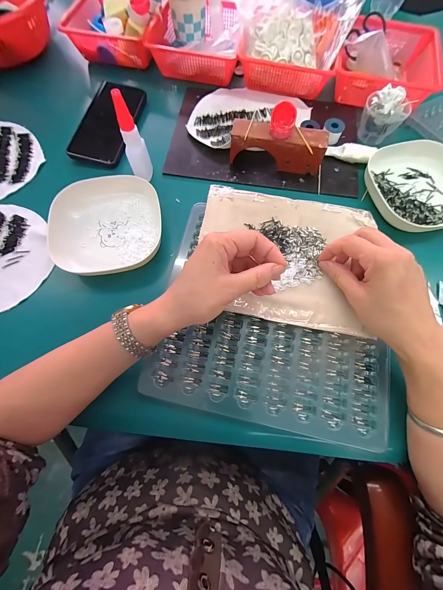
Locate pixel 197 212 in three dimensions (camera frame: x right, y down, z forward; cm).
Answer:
(-3.3, -11.6, 34.0)

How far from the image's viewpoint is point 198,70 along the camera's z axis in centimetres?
42.3

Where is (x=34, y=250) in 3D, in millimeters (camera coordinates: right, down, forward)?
(-255, -60, 331)

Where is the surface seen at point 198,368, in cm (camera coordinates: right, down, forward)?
(-2.7, 8.5, 28.0)

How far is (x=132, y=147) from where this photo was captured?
1.055ft

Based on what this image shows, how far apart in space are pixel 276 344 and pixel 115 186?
0.31 metres

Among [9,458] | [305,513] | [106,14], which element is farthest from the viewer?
[106,14]

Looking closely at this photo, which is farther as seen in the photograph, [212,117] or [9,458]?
[212,117]

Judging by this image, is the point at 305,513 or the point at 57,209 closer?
the point at 57,209

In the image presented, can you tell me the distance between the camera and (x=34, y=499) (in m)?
0.87

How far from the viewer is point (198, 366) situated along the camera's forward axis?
28.0 centimetres

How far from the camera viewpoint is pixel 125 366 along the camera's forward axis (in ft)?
0.85

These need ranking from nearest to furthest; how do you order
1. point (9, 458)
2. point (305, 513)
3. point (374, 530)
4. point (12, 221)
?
point (9, 458) < point (374, 530) < point (12, 221) < point (305, 513)

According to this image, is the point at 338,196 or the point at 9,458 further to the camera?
the point at 338,196

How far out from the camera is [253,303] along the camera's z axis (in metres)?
0.29

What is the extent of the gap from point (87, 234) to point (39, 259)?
6.9 centimetres

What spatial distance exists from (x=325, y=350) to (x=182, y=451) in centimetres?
24.7

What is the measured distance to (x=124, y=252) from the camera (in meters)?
0.33

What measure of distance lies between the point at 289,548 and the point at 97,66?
81.5cm

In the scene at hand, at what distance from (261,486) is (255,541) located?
122mm

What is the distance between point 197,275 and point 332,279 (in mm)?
168

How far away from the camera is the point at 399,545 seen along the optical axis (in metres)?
0.27

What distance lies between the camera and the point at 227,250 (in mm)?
227
